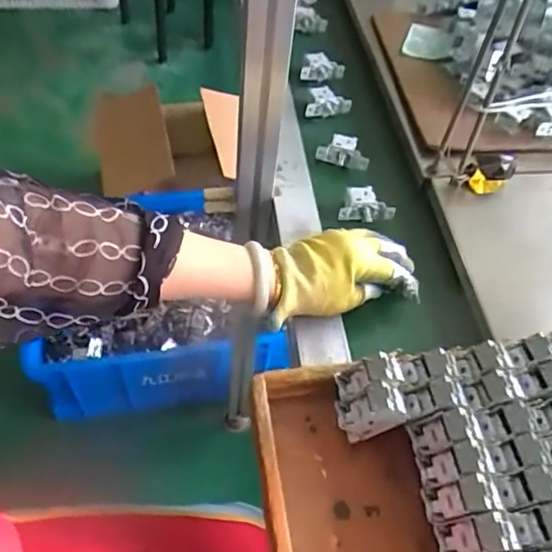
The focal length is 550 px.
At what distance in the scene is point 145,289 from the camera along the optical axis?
0.44 meters

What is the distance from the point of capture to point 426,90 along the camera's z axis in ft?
2.88

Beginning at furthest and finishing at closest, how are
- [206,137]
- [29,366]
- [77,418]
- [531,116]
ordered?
[206,137]
[77,418]
[29,366]
[531,116]

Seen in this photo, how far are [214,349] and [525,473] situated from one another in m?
0.74

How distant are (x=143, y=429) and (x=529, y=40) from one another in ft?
3.41

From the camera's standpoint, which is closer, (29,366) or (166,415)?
(29,366)

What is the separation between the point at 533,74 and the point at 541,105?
10.5 cm

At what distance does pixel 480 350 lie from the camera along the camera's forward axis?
44.1 centimetres

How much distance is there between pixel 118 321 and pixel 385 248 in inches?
27.76

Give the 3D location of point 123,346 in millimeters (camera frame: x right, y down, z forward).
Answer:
(-308, 142, 1107)

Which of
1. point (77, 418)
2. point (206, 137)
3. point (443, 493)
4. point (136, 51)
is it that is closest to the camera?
point (443, 493)

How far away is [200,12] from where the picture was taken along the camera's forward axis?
2198mm

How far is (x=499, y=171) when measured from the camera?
2.181ft

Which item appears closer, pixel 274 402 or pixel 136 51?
pixel 274 402

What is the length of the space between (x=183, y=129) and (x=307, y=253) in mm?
1179

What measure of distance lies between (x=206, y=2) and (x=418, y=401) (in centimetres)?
207.3

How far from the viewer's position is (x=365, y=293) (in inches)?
21.78

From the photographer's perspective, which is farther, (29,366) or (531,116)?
(29,366)

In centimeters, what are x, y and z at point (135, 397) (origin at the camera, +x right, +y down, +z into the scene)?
(-29.9, 25.7, 116.4)

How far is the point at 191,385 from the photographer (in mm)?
1147

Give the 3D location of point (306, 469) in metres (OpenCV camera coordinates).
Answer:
(0.023, 0.149, 0.425)

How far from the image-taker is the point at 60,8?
218.1 centimetres

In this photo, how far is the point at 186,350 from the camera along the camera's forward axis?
1076 millimetres
